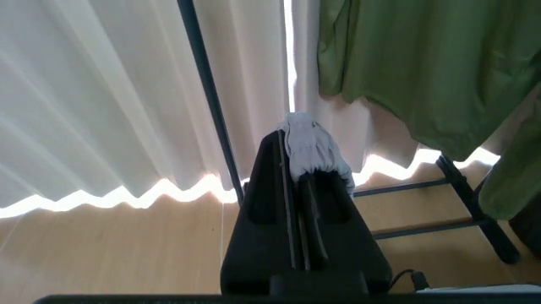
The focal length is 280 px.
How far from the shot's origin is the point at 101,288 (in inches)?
33.67

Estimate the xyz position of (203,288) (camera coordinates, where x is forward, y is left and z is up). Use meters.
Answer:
(0.823, 0.184, -0.411)

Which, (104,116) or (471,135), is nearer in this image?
(471,135)

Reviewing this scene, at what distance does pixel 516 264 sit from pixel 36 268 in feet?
4.912

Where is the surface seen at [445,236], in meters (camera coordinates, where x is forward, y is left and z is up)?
(0.843, -0.566, -0.263)

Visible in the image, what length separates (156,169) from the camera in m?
0.986

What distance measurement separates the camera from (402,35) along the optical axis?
1.700ft

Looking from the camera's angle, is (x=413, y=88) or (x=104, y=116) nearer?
(x=413, y=88)

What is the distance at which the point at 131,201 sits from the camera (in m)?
1.046

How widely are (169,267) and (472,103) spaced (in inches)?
35.52

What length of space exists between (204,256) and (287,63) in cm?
64.3

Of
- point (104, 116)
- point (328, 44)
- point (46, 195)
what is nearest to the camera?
point (328, 44)

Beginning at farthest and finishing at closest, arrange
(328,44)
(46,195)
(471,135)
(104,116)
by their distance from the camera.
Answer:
1. (46,195)
2. (104,116)
3. (328,44)
4. (471,135)

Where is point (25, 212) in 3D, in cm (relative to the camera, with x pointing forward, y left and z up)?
(106.8, 92.8, -23.7)

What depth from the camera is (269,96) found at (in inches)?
30.06

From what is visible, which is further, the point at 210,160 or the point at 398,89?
the point at 210,160

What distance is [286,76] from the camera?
70.5 cm

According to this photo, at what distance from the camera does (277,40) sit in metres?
0.631

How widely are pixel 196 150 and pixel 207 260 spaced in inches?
14.20

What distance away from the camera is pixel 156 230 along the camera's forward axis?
3.143ft

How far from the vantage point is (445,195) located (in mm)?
923

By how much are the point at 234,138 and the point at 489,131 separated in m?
0.642

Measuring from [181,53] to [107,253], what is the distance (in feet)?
2.384
